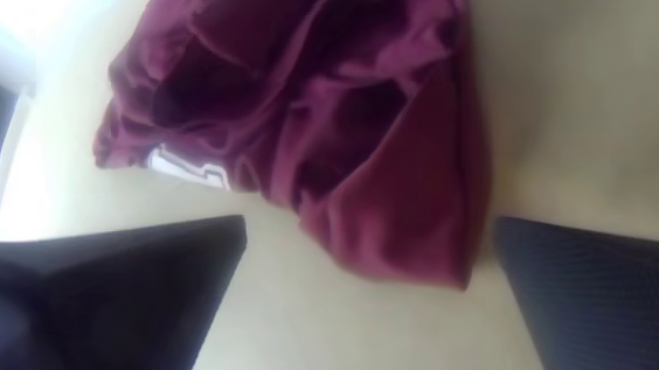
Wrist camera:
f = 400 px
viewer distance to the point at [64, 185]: 39.1 cm
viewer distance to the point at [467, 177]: 14.0 cm
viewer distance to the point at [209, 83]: 18.0 cm
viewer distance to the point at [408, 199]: 13.6 cm
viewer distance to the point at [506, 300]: 12.9 cm
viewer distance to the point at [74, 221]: 34.7 cm
